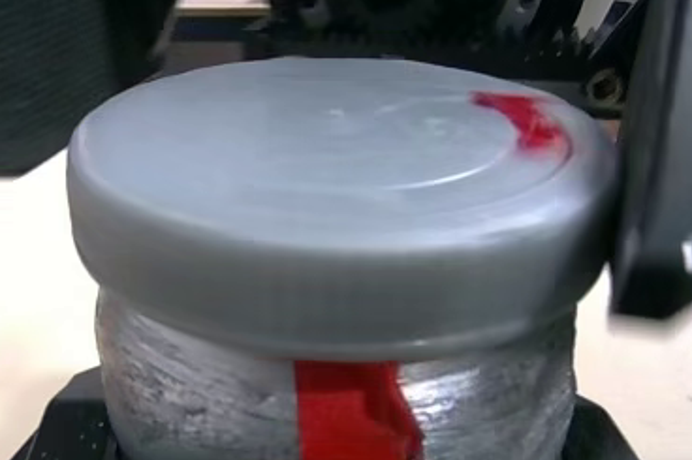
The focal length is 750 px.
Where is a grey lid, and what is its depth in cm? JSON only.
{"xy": [288, 207], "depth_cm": 5.6}
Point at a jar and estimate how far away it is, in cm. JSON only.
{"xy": [318, 400], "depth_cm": 5.7}
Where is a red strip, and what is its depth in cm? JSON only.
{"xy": [360, 434], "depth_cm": 5.7}
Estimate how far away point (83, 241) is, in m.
0.063
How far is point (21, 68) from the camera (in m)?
0.083
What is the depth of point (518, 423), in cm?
6.0
